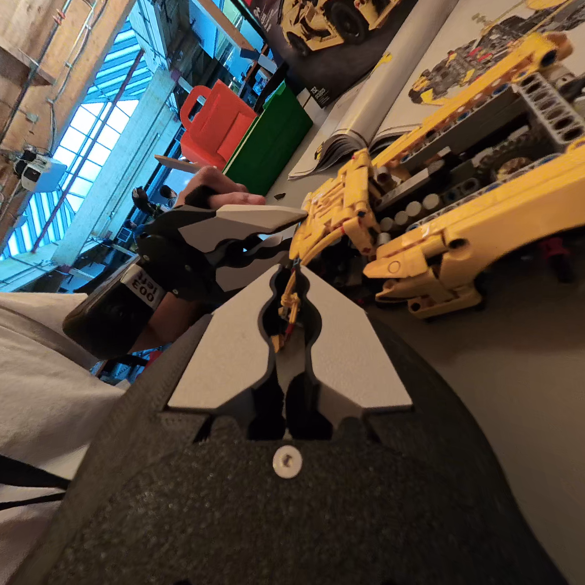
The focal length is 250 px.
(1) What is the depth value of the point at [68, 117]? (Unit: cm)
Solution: 392.5 cm
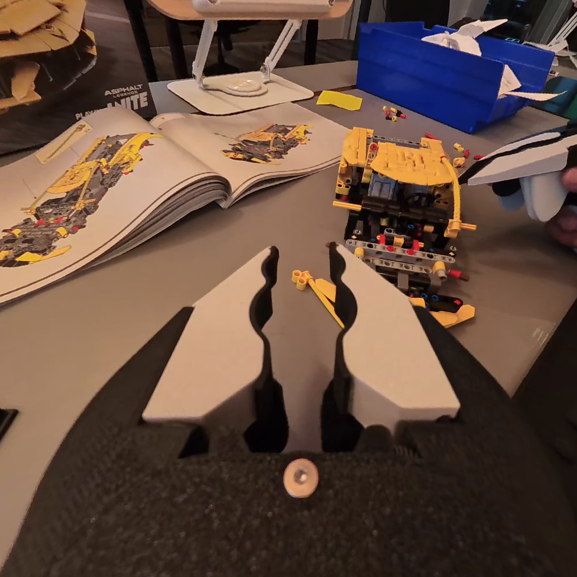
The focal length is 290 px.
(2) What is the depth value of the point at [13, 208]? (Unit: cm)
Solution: 27.5 cm
